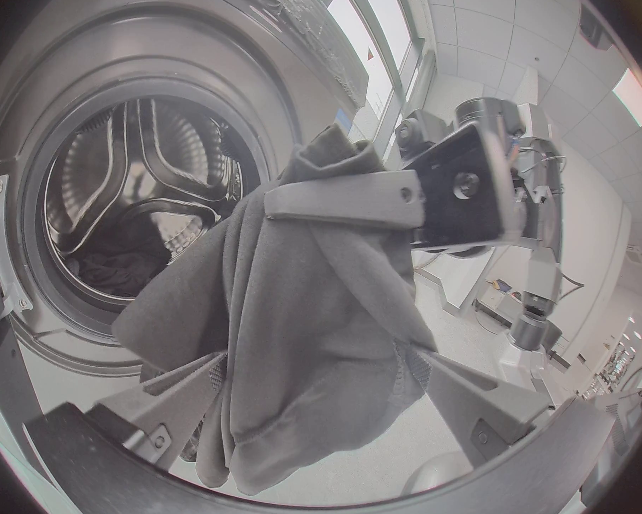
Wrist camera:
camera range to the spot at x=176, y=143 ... 11.9 in
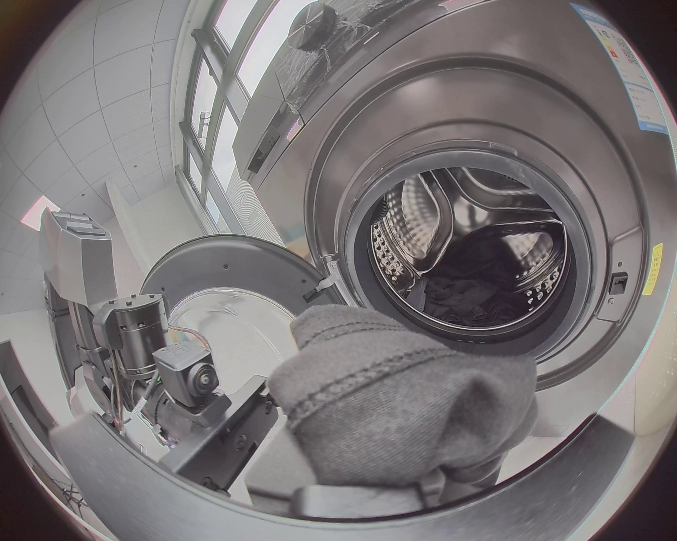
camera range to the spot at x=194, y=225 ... 113.5 in
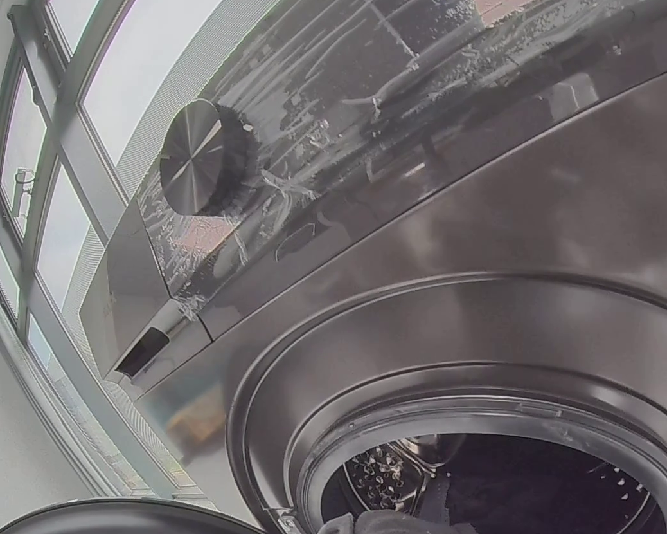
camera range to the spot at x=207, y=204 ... 6.5 in
